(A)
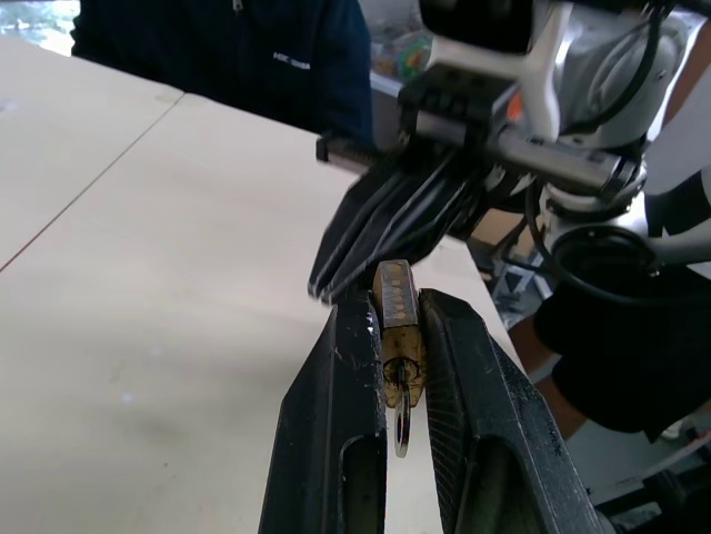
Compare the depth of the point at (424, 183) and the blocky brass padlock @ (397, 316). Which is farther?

the point at (424, 183)

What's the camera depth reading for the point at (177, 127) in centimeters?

48.8 cm

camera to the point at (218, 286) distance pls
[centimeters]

30.2 cm

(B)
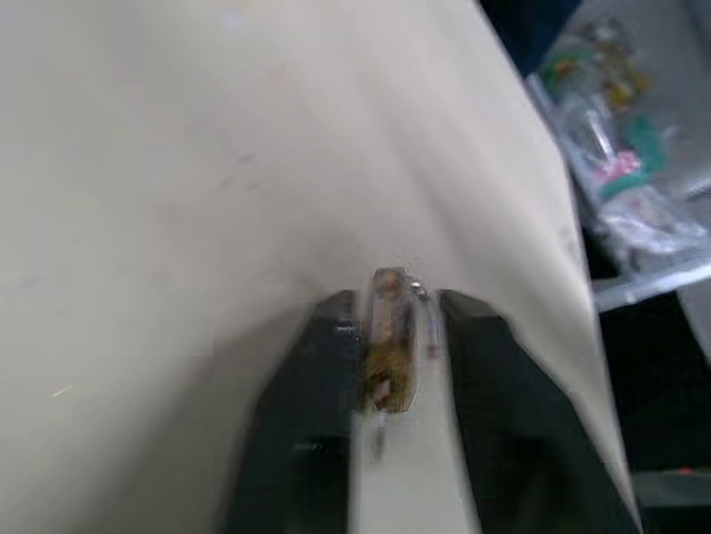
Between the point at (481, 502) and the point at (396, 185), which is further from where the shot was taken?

the point at (396, 185)

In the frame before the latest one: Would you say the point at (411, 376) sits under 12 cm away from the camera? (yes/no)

yes

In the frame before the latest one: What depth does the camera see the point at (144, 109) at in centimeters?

49.8 cm

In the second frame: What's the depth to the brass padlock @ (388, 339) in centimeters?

8.8 cm

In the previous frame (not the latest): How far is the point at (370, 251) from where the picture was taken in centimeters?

12.9 cm

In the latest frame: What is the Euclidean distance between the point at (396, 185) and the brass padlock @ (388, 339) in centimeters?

7.7 cm

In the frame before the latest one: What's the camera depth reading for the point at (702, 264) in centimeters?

27.8 cm

